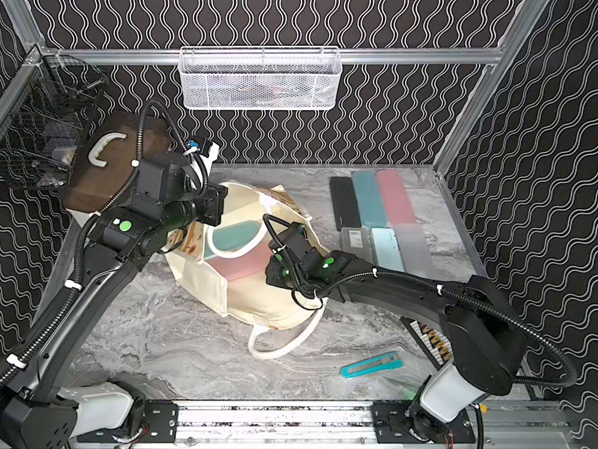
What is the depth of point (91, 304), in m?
0.439
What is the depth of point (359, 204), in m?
1.106
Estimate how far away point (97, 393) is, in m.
0.577
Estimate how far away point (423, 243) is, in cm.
103.5
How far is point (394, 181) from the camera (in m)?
1.178
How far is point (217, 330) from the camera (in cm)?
88.7
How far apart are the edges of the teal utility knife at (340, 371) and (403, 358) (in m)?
0.148
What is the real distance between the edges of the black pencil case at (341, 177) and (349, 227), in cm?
20.0
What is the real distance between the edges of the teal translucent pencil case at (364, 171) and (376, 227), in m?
0.204
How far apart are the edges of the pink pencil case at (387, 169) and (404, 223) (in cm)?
20.4
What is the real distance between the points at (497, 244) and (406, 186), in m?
0.301
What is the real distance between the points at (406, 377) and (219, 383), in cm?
41.7
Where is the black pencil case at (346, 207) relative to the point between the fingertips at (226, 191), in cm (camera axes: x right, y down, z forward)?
34.5, 3.5, 40.1
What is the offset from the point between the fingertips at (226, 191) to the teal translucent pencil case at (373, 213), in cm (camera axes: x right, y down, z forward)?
41.7, 5.2, 37.1
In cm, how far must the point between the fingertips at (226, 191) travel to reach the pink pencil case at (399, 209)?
65.0
